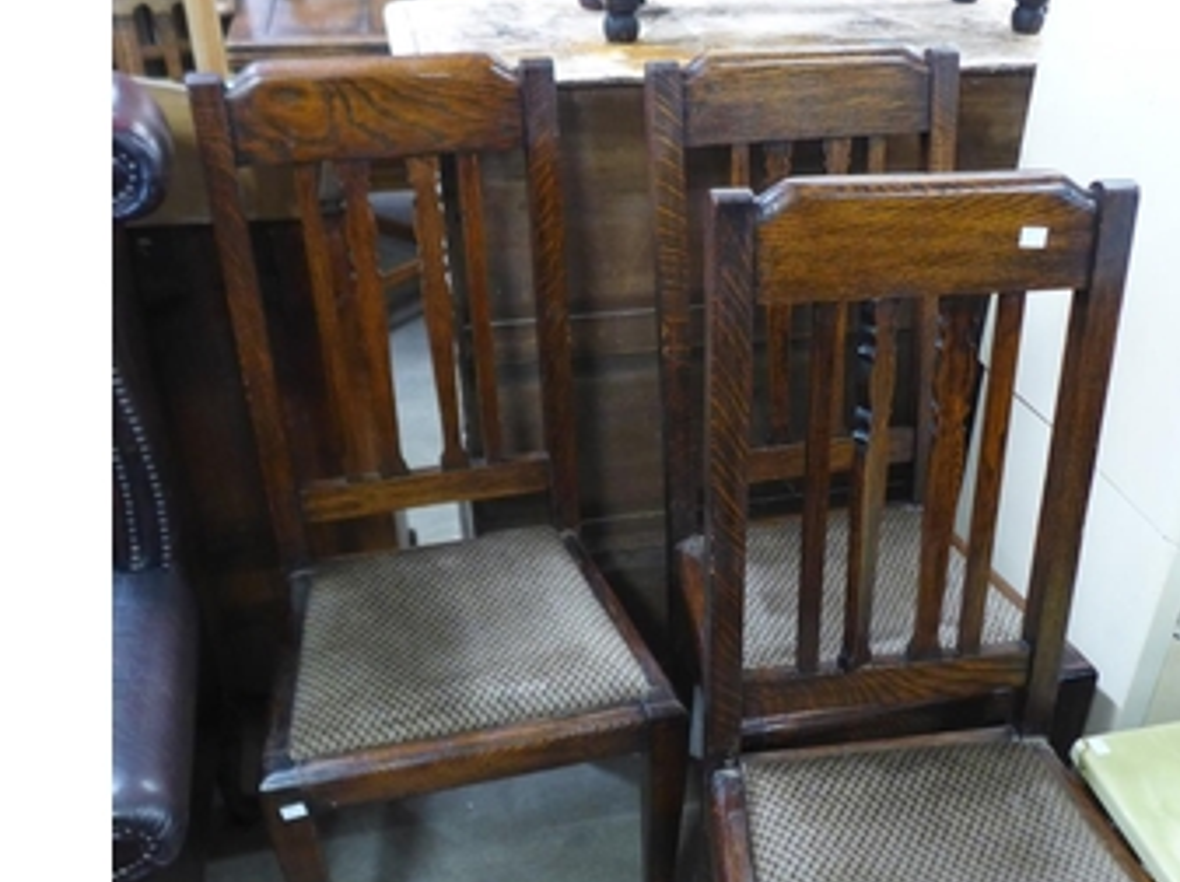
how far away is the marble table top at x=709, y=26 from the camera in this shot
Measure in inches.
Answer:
68.5 inches
